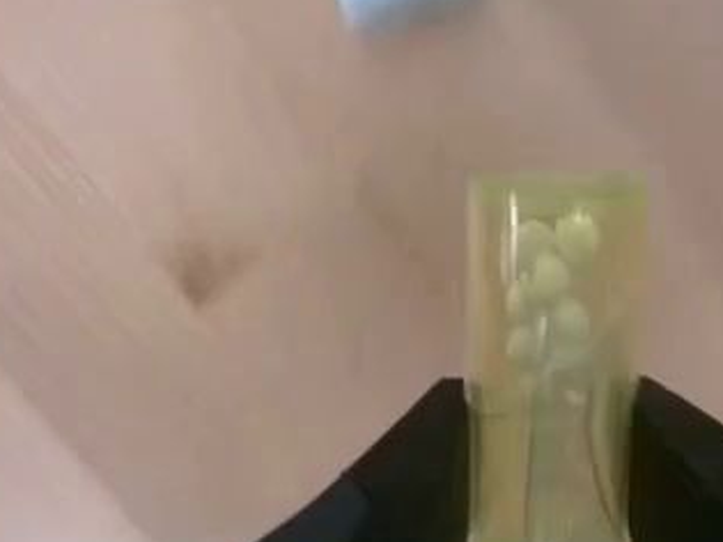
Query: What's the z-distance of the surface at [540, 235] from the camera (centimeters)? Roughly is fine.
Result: 10 cm
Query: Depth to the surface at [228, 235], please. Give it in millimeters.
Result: 165 mm
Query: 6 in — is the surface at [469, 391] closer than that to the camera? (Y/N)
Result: Y
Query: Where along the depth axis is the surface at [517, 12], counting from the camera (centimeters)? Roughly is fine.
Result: 14 cm
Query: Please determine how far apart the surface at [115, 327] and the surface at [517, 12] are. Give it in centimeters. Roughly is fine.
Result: 11 cm
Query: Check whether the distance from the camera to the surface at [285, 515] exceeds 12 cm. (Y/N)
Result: Y
